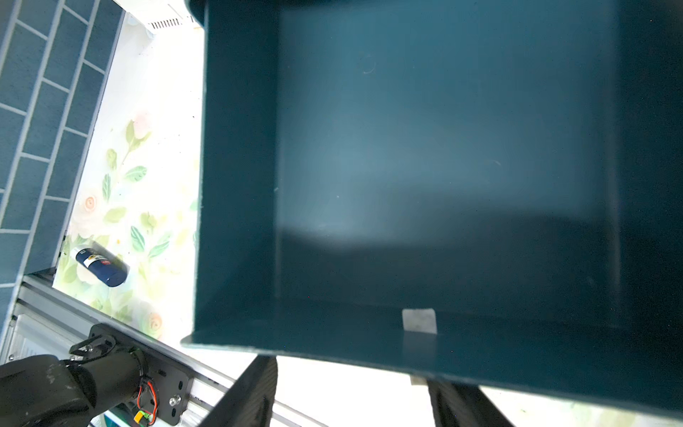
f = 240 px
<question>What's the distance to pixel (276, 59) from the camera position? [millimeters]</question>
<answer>142 millimeters</answer>
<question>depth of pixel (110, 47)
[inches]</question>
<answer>18.6 inches</answer>
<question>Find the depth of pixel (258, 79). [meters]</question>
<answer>0.128 meters</answer>
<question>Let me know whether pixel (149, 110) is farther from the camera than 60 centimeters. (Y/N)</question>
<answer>N</answer>
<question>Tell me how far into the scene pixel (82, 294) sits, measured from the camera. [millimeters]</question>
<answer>406 millimeters</answer>
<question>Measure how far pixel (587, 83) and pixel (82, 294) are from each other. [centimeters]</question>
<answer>65.7 centimeters</answer>
